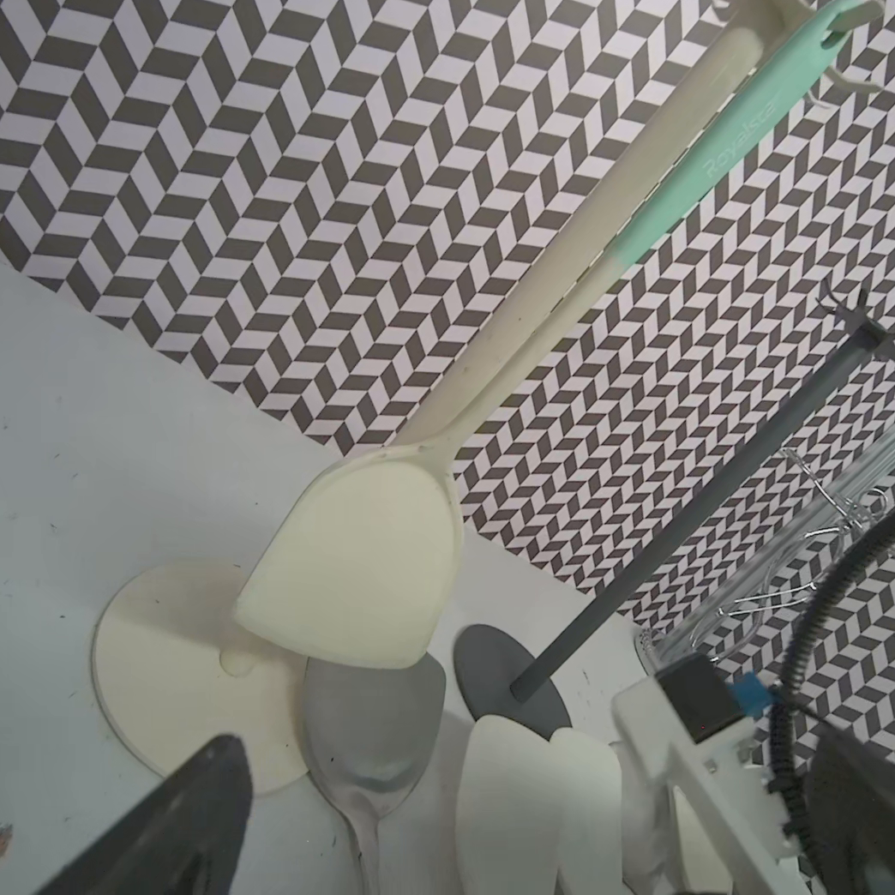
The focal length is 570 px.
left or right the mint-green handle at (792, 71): Right.
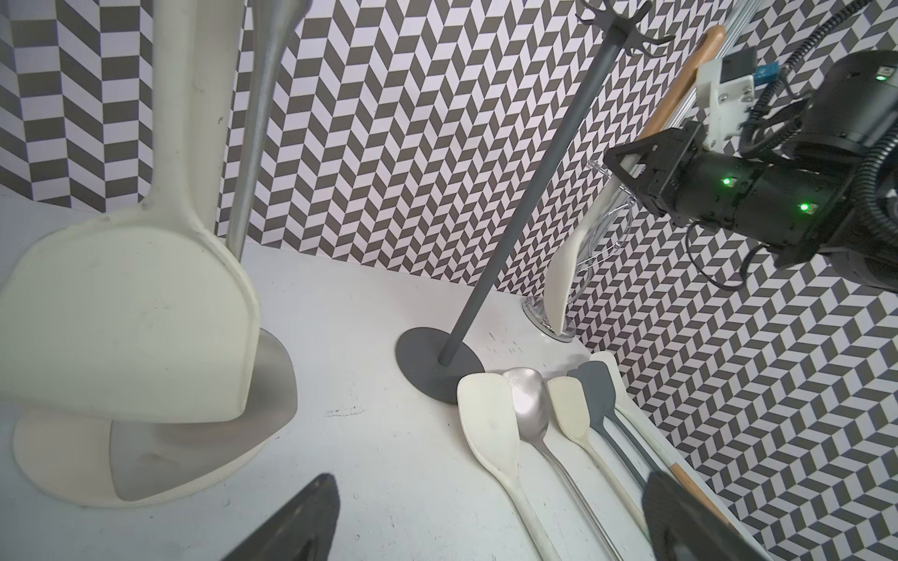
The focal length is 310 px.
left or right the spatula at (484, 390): Right.
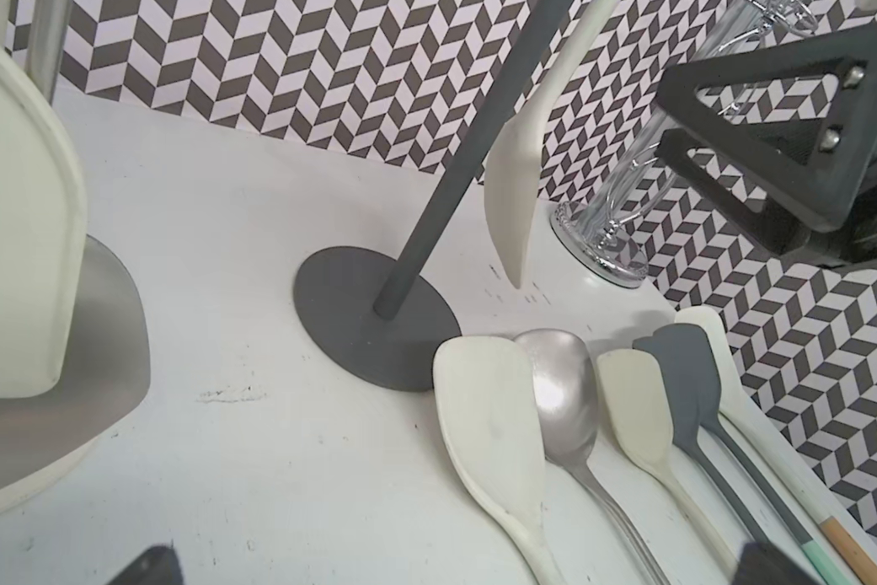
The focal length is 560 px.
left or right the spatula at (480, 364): Right.
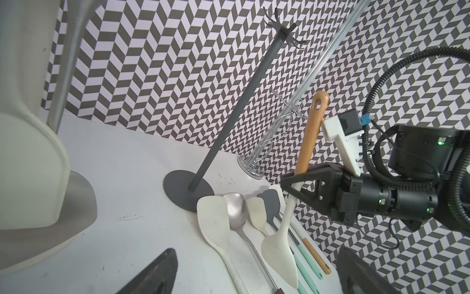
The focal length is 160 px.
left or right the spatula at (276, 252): Right.
